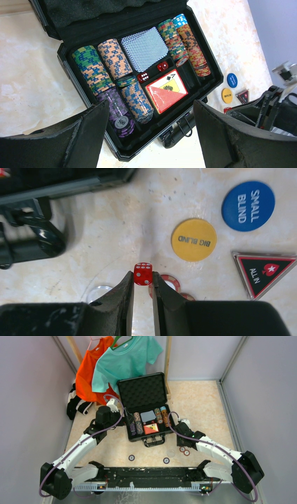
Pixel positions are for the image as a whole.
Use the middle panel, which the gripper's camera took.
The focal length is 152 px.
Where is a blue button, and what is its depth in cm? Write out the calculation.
Pixel: (248, 205)
Opposite edges: (237, 185), (259, 227)
Size in the image = √((259 − 237)² + (227 − 185)²) = 47 px
Actual size ≈ 4.9 cm
Distance = focal length × actual size ÷ size in the image = 152 × 4.9 ÷ 47 = 15.8 cm
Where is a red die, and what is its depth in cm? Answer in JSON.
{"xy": [142, 274], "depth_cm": 14.2}
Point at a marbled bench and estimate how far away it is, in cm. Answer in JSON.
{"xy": [105, 220], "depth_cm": 16.6}
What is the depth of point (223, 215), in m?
0.154
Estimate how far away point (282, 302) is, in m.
0.185
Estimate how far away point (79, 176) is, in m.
0.112
